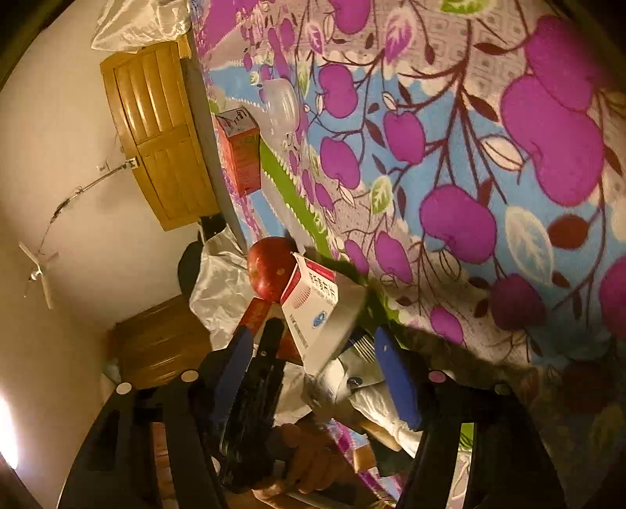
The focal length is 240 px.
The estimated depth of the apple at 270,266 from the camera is 23.5 cm.
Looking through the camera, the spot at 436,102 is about 3.8 cm away.
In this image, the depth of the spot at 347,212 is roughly 10.0 cm.
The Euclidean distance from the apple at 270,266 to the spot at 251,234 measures 33.2 cm.
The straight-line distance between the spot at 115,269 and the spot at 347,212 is 242.2 cm.
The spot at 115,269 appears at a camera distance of 167.4 cm.
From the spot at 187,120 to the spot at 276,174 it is 148.6 cm.
